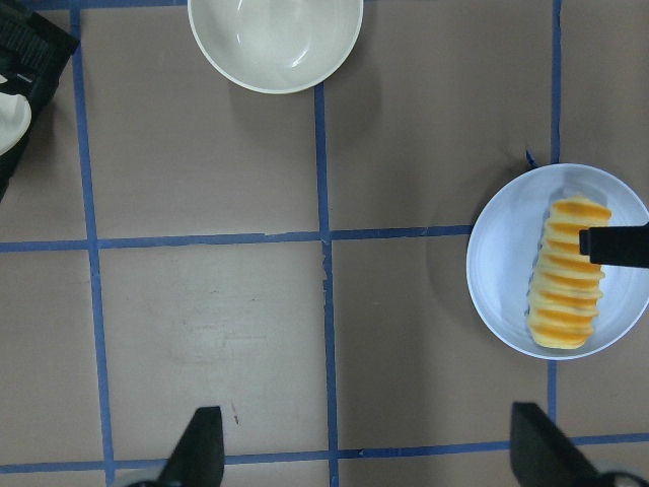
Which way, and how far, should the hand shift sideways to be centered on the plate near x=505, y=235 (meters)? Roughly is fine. Right 0.17 m.
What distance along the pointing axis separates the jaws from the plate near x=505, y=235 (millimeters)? 339 mm.
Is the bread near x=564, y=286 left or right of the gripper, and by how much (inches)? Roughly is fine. Right 8 in.
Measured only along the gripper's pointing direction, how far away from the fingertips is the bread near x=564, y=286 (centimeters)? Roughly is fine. 30 cm.
